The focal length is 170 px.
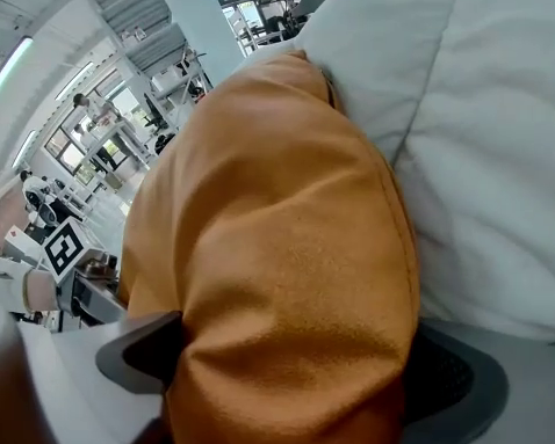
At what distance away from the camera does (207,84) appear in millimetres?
956

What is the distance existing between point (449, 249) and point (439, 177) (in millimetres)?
43

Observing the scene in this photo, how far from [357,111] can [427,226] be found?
11.4cm

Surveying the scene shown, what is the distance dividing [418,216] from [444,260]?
1.36 inches

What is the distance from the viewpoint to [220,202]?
97 millimetres

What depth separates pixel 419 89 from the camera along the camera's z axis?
0.091m

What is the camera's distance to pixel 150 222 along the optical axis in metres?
0.139

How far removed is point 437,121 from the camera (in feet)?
0.260

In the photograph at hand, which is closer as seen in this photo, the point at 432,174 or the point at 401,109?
the point at 432,174

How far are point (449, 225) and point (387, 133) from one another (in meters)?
0.094

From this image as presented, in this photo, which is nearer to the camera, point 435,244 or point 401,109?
point 435,244

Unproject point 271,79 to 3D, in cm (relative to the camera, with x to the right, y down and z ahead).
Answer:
(-0.7, -11.8, 12.3)

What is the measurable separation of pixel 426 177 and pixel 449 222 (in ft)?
0.116

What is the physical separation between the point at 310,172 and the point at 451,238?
8.5cm

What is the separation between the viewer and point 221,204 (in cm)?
9.6

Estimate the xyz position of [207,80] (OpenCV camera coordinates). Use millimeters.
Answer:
(-466, -923, 943)

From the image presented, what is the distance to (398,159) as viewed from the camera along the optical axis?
0.407ft

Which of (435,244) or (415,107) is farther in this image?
(415,107)

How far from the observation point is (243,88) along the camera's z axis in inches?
4.94

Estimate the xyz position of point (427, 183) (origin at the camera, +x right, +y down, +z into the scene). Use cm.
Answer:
(9.5, -2.6, 8.9)

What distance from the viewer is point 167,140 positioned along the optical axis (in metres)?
2.197
